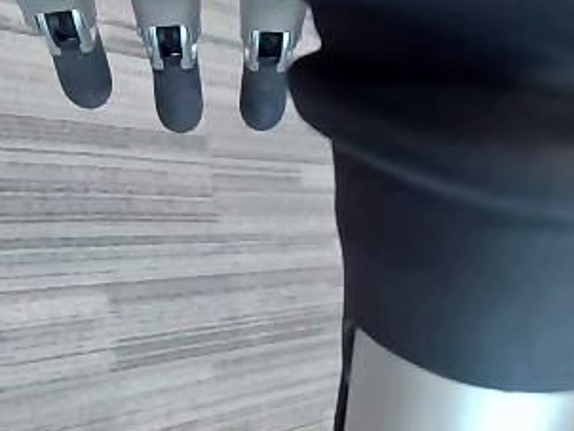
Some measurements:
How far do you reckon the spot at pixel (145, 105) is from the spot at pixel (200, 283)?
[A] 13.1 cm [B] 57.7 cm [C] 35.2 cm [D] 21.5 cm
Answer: D
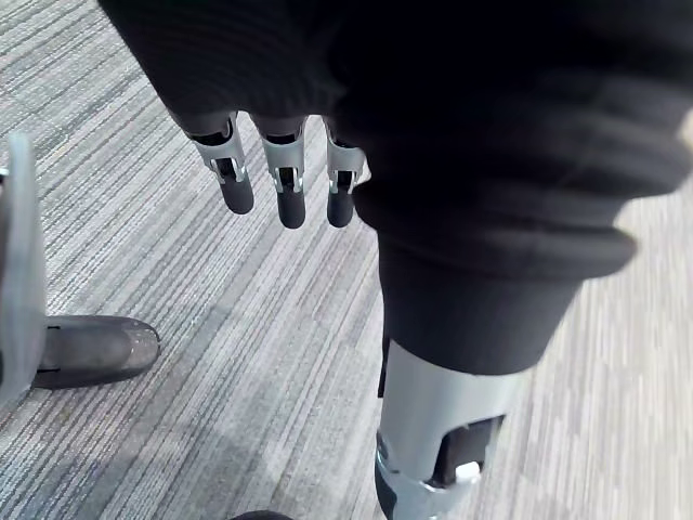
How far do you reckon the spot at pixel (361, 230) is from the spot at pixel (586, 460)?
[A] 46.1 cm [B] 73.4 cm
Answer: B
